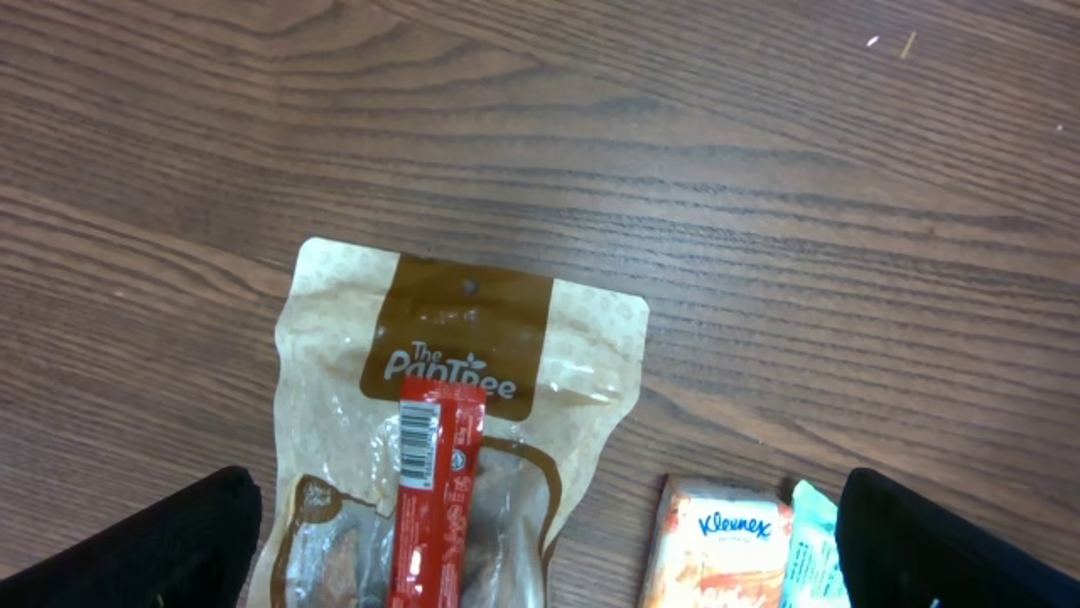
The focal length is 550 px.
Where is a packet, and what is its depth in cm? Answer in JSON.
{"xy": [721, 534], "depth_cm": 22.3}
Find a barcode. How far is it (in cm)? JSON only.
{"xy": [417, 412], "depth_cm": 21.2}
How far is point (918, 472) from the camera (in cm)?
25.1
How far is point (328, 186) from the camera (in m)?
0.242
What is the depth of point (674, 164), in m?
0.246
